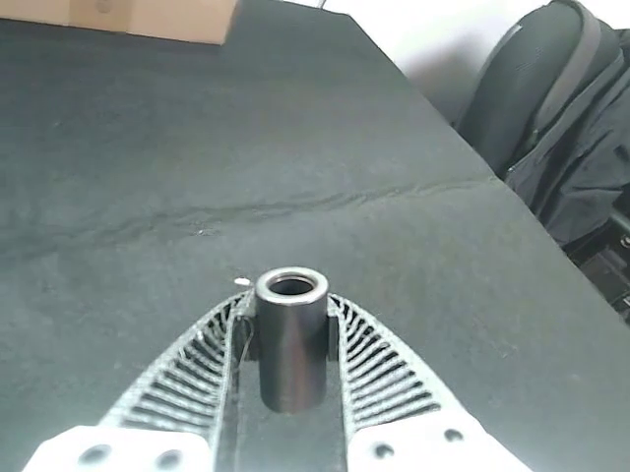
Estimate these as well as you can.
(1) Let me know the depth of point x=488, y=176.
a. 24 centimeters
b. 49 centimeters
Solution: b.
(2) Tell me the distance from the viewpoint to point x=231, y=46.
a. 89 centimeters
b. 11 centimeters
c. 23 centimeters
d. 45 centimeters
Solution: d.
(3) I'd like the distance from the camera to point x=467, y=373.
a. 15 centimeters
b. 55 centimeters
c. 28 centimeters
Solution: c.
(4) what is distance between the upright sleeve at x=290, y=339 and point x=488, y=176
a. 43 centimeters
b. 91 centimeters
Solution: a.
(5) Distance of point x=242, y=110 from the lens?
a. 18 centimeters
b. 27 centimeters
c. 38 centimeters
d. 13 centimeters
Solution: c.
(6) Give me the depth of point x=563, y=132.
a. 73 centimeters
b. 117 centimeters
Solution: a.
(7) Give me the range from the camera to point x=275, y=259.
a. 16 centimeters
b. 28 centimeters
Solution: b.
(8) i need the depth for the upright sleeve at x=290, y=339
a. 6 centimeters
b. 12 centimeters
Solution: b.
